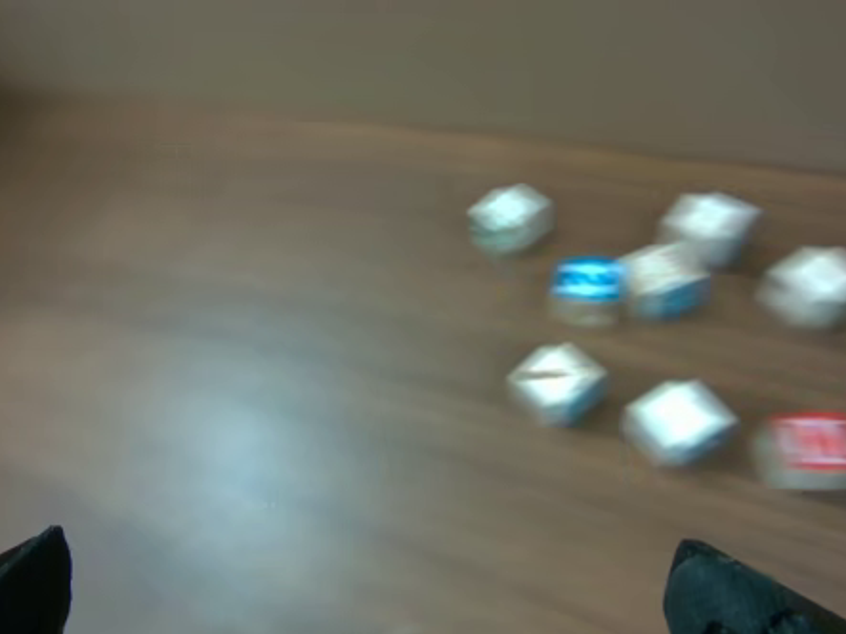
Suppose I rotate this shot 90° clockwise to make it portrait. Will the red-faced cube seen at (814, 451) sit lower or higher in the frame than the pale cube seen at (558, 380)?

Lower.

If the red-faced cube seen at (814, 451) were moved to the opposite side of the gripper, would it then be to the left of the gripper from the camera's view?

Yes.

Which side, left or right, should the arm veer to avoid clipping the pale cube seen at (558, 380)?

Left.

